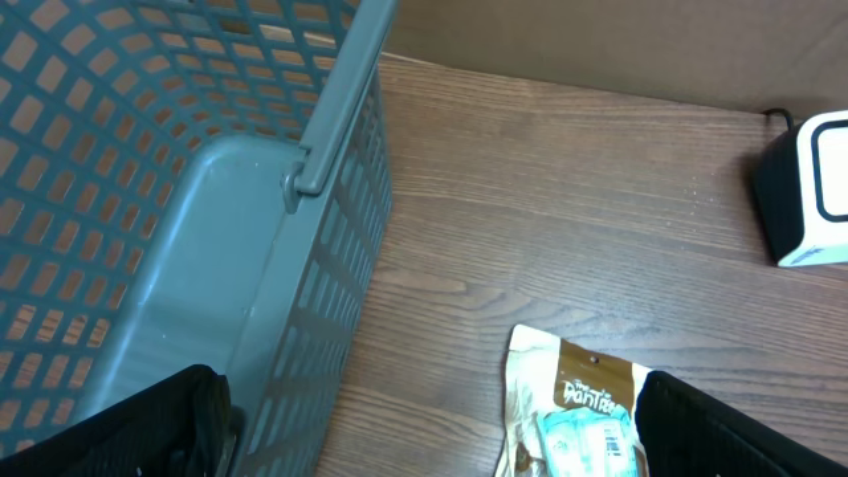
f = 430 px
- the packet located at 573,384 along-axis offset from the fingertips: 8.1in
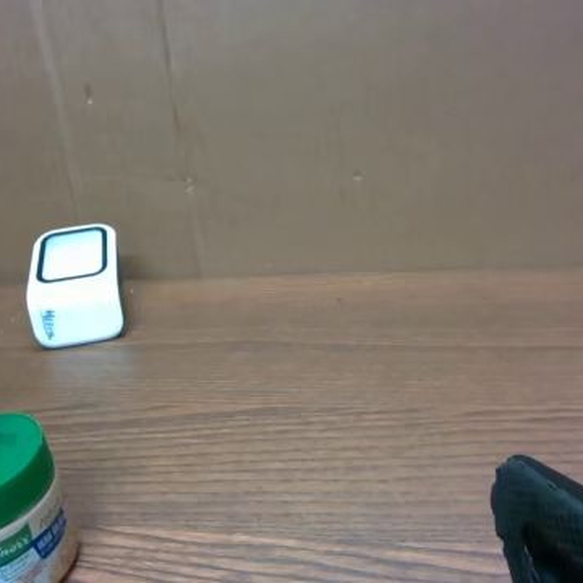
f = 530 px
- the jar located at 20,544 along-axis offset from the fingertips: 4.3in
